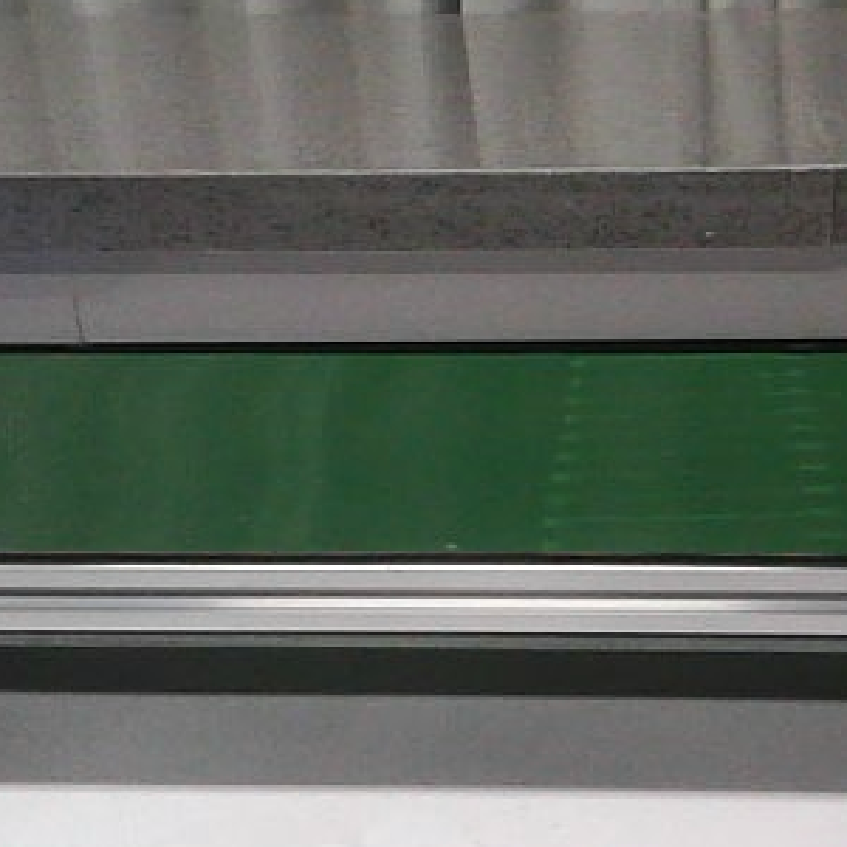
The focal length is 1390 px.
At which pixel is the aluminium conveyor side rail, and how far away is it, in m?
(424, 602), 0.367 m
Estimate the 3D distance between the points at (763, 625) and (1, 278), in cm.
50.2
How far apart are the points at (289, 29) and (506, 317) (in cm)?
68.5
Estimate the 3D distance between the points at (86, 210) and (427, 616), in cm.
39.5
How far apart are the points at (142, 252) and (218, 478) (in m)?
0.326
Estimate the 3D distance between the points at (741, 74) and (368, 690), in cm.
93.4
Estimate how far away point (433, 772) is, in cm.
38.6
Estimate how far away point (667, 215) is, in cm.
65.1
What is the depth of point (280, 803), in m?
0.375
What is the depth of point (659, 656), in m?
0.435
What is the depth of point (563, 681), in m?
0.424
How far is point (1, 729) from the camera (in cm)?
40.8
